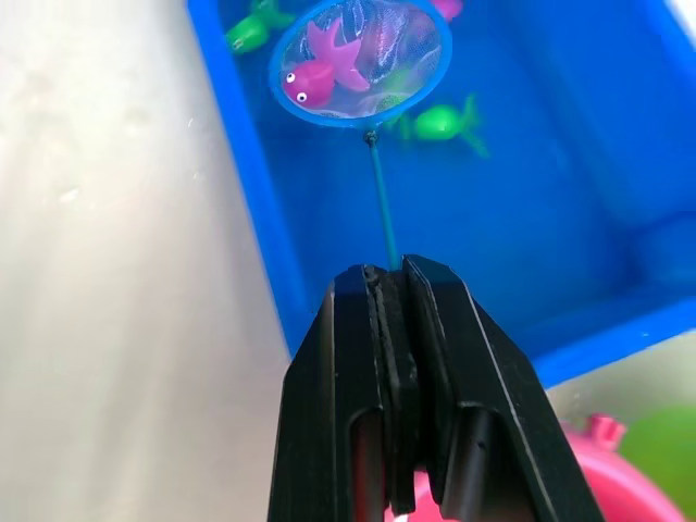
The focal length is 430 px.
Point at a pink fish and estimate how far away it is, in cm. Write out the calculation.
Location: (308, 86)
Endpoints: (314, 24), (329, 100)
Size in pixels = √((329 − 314)² + (100 − 24)²) = 77 px
Real size ≈ 3.2 cm
Distance from the camera = focal length × real size ÷ size in pixels = 430 × 3.2 ÷ 77 = 17.9 cm
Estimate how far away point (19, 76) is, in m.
0.24
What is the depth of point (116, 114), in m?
0.23
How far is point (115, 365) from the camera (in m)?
0.20
